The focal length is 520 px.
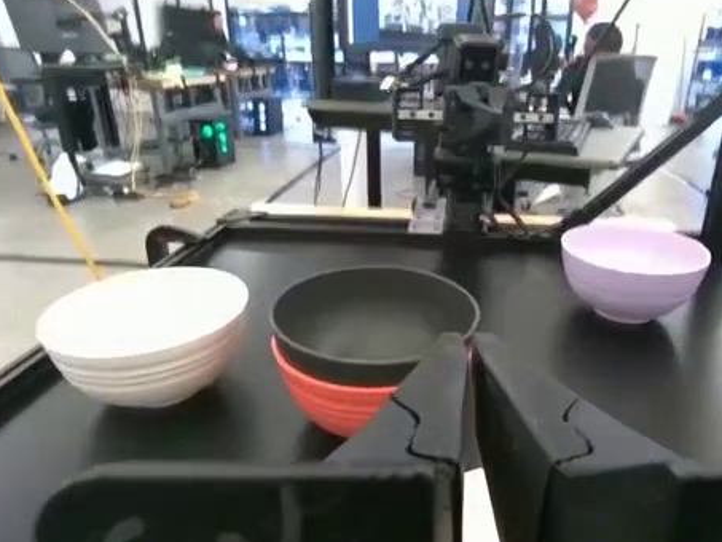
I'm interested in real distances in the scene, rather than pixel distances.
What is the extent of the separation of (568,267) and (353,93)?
0.982 meters

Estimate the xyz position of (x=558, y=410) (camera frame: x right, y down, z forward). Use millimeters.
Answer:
(27, 19, 68)

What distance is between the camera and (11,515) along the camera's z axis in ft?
1.137

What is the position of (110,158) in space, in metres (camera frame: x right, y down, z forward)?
(-2.131, -0.968, 4.691)

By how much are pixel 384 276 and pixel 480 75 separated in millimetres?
268

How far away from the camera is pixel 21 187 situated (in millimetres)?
4689

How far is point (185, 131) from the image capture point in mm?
4961

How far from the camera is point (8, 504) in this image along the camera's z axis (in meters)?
0.355

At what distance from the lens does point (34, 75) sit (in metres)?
4.449

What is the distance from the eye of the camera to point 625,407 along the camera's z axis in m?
0.405

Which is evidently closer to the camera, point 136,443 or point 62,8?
point 136,443

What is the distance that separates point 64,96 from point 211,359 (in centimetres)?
473.1

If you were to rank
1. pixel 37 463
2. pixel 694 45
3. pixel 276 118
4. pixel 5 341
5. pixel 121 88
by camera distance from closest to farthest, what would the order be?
pixel 37 463, pixel 5 341, pixel 694 45, pixel 121 88, pixel 276 118

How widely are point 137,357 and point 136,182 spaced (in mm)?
4532

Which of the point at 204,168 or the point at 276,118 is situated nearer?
the point at 204,168

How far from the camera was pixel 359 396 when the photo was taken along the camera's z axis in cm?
32.9

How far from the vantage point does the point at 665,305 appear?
0.484 m

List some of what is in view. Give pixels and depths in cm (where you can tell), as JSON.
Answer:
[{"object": "lavender bowl", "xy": [633, 265]}, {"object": "white bowl", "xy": [147, 332], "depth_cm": 48.3}]
